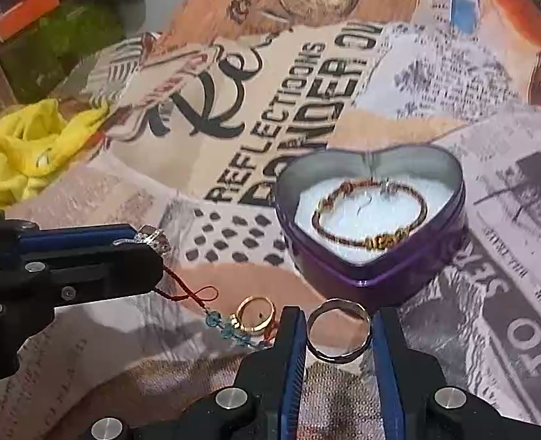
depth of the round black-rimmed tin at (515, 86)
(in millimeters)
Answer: There isn't a round black-rimmed tin in this view.
Does the photo show a purple heart-shaped tin? Yes or no?
Answer: Yes.
